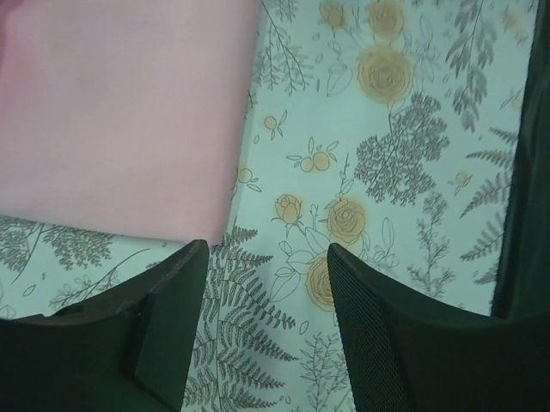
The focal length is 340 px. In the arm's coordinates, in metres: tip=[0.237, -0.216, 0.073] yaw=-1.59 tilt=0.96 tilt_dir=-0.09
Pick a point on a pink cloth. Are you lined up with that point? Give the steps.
Pink cloth: pixel (123, 92)
Where the gripper would land, going straight down: (255, 245)
Gap right in the image ≈ -0.085 m
Gap up in the image ≈ 0.096 m
Image right, in the arm's axes = (cos(yaw), sin(yaw)) = (cos(-1.59), sin(-1.59)) = (-0.019, -1.000)
Image up, in the arm's axes = (-sin(yaw), cos(yaw)) = (1.000, -0.019)
Move = gap right × image right + gap up × image up = -0.085 × (-0.019, -1.000) + 0.096 × (1.000, -0.019) = (0.098, 0.083) m
New position = tip + move = (0.237, -0.216) + (0.098, 0.083) = (0.335, -0.133) m
Length of the move = √(0.098² + 0.083²) = 0.128 m
Lined up (within 0.02 m)? 0.128 ≥ 0.02, so no
